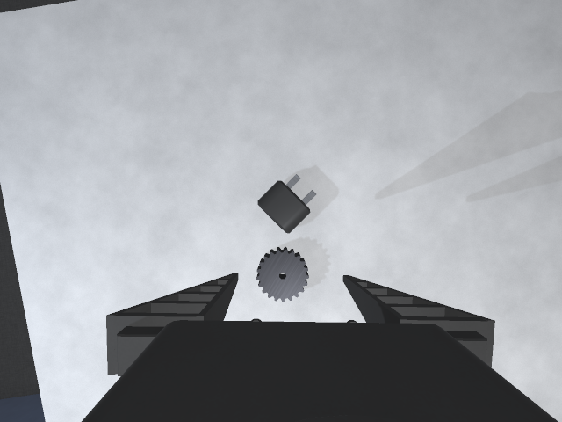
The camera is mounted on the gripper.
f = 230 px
Prompt: At what distance from the camera does the charger near column 285, row 205 appear? Round it. Tell me briefly.
Response: Maybe 22 centimeters.

Prompt: is pixel column 453, row 170 closer than 57 centimeters to the camera
Reply YES or NO.
Response: YES

Prompt: Work out how far the gear near column 282, row 281 is from pixel column 453, row 170. Round it. Tell me briefly.
Response: Approximately 21 centimeters.

Prompt: Report the depth value at the gear near column 282, row 281. Round it. Tell me briefly.
Response: Roughly 23 centimeters.

Prompt: What is the depth value of pixel column 4, row 379? Round it. Answer in a sentence.
Response: That's 105 centimeters.

Prompt: i need the depth for pixel column 551, row 181
Round it. Answer in a sentence.
Response: It's about 24 centimeters away.

Prompt: Say the depth of pixel column 305, row 289. Round it. Answer in a sentence.
Response: The depth is 25 centimeters.

Prompt: Estimate the camera's range to pixel column 320, row 249. Round it. Tell me briefly.
Response: About 25 centimeters.

